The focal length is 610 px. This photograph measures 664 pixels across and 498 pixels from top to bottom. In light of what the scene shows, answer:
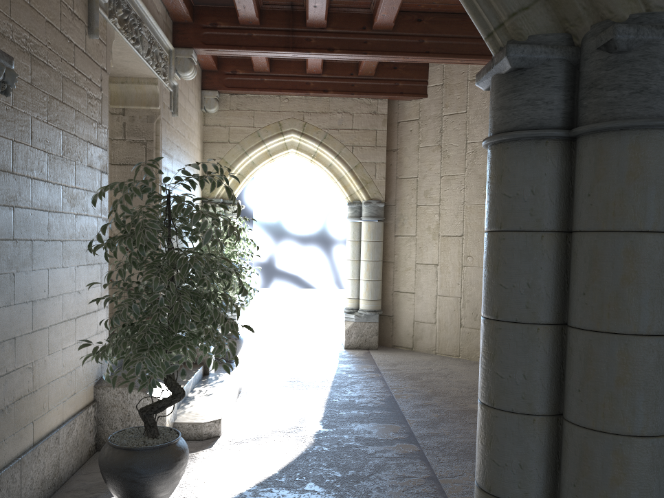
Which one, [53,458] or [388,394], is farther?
[388,394]

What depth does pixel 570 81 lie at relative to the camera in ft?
4.95

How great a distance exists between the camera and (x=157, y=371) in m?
2.64

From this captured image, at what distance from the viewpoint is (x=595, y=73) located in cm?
143

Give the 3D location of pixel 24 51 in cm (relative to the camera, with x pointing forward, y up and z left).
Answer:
(265, 84, 131)

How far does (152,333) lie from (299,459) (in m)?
1.27

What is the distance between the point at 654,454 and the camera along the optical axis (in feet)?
4.47

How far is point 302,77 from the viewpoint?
7.00m

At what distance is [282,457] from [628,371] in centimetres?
250

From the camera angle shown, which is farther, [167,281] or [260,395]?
[260,395]

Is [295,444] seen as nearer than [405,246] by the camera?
Yes

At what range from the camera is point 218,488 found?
3.01 metres

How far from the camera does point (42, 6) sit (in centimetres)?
283

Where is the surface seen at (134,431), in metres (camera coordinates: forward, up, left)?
(2.89, -0.87, 0.95)

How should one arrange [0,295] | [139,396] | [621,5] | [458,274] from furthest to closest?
[458,274] → [139,396] → [0,295] → [621,5]

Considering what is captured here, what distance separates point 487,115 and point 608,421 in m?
5.57

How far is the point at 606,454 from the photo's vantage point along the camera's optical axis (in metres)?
1.38

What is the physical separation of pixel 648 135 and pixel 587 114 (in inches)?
5.9

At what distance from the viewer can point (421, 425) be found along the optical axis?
4.16 metres

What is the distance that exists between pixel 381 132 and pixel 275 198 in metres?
2.39

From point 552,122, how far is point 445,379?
4.44 metres

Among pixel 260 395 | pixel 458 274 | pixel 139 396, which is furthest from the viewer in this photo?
pixel 458 274

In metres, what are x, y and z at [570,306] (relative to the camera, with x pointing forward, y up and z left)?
(1.48, -0.14, -0.58)
